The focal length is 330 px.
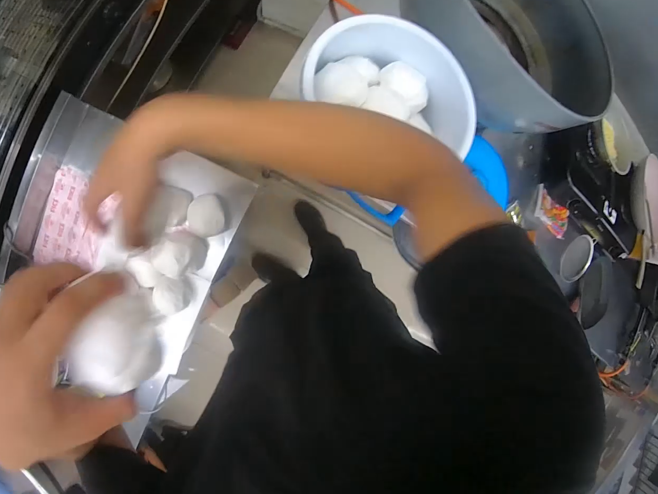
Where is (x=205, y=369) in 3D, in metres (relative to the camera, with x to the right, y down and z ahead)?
(-0.433, 0.457, 1.062)

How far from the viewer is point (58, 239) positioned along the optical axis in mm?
579

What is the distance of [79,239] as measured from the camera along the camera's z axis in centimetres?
58.5

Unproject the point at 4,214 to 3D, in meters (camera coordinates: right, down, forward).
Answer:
(-0.728, -0.064, 0.452)

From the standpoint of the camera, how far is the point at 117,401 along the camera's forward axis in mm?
155

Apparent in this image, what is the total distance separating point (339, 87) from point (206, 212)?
36.8cm

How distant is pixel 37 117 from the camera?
45.2cm

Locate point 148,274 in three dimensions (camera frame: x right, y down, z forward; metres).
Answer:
(-0.366, 0.060, 0.587)

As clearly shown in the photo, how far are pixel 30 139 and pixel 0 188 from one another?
13.4 centimetres

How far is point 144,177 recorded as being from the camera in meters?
0.221

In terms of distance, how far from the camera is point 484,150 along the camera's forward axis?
67.8cm

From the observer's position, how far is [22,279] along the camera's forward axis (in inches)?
4.95

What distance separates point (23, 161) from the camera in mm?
455

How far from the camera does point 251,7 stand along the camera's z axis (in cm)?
128.5
